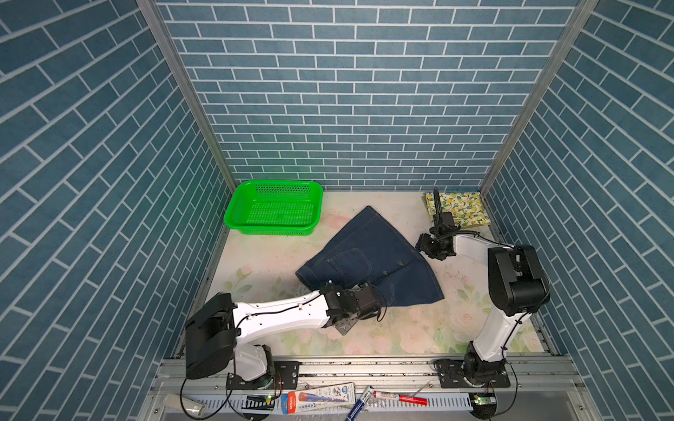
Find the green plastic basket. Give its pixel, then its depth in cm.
(255, 207), 118.1 cm
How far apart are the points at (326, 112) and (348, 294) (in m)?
0.68
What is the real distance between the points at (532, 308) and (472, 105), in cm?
73.7
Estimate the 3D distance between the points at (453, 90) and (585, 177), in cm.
48.6
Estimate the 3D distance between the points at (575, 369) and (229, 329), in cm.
97.4
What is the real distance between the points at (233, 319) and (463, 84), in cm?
97.5
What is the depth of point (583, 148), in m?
0.74
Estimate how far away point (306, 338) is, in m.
0.82
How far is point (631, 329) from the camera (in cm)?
61.0
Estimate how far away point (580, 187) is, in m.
0.75
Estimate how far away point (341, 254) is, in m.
0.99
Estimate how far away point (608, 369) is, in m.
0.66
